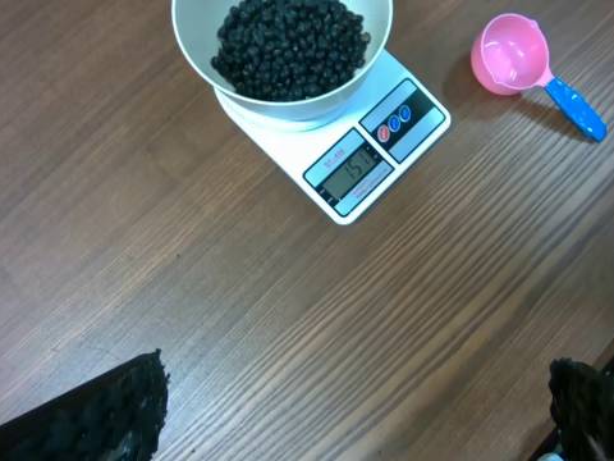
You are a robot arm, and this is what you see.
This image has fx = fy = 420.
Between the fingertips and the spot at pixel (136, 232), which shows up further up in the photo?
The spot at pixel (136, 232)
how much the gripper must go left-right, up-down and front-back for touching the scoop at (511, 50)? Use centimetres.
Right: 14.2 centimetres, up: 5.3 centimetres and forward: 38.0 centimetres
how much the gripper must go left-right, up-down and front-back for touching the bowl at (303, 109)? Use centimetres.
Left: 4.9 centimetres, up: 1.7 centimetres and forward: 25.3 centimetres
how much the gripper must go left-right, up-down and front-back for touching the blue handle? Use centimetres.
Right: 19.4 centimetres, up: 0.9 centimetres and forward: 34.2 centimetres
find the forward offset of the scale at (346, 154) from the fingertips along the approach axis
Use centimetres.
30.2 centimetres
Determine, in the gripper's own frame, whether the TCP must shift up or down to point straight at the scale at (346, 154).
Down
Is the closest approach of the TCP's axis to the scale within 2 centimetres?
No
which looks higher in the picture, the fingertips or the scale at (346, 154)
The scale at (346, 154)
